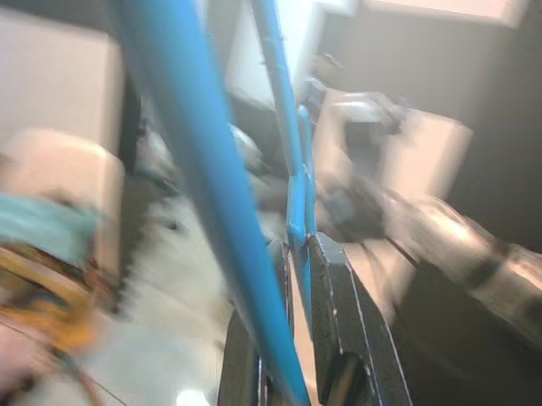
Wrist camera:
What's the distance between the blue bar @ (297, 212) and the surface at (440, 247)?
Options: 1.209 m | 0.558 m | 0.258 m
0.258 m
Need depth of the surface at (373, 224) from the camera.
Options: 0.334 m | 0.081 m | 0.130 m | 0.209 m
0.334 m
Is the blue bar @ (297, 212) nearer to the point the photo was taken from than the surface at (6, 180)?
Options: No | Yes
Yes
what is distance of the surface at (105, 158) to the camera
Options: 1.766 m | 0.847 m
0.847 m
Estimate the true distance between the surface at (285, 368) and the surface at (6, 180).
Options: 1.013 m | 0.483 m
1.013 m
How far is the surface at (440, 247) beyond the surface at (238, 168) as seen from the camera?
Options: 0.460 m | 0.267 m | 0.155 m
0.267 m
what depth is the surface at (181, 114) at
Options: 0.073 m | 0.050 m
0.050 m
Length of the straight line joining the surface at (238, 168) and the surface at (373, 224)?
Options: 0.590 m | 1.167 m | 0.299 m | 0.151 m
0.299 m
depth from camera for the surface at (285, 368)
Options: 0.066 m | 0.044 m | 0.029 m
0.066 m
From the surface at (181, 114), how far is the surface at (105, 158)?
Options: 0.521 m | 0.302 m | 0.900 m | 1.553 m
0.900 m
